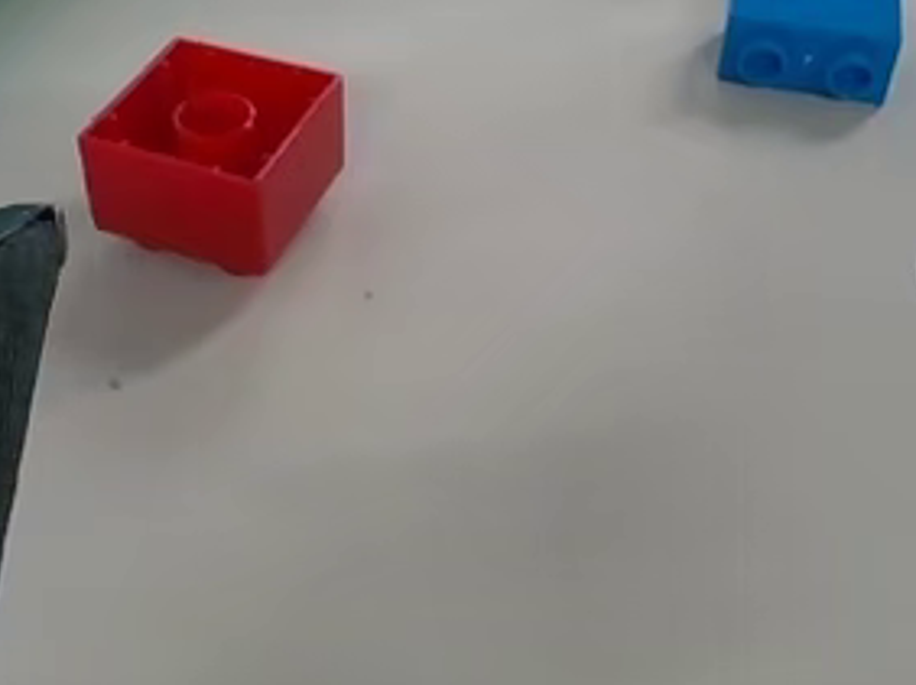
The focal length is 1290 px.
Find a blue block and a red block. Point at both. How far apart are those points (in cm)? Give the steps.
Blue block: pixel (813, 34), depth ≈ 23.0 cm
Red block: pixel (206, 163), depth ≈ 19.6 cm
Difference across the image ≈ 10.7 cm
Depth difference = 23.0 - 19.6 = 3.4 cm
Straight-line distance = sqrt(difference across the image^2 + depth difference^2) = sqrt(10.7^2 + 3.4^2) = 11.2 cm
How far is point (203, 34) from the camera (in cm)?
25.4
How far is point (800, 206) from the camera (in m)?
0.21
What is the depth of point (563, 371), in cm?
18.4
